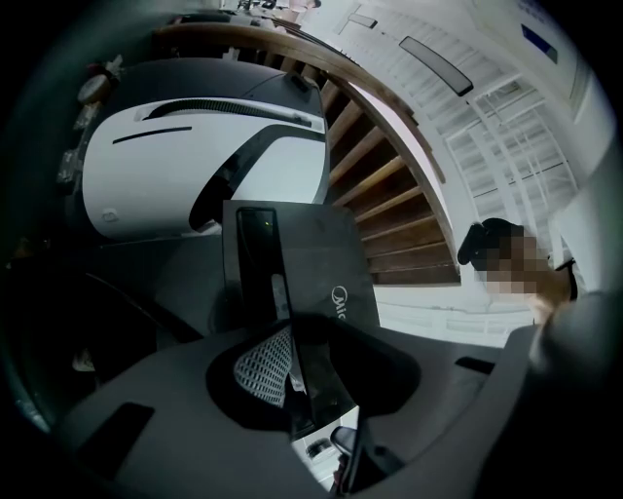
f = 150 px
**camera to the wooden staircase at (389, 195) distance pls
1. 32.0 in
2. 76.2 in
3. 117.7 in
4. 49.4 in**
4

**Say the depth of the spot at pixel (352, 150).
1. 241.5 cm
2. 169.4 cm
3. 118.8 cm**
3

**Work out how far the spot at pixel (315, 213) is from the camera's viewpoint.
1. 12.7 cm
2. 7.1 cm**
1

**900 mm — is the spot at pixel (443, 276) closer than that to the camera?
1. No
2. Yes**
1

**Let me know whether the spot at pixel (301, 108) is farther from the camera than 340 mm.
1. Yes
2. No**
1

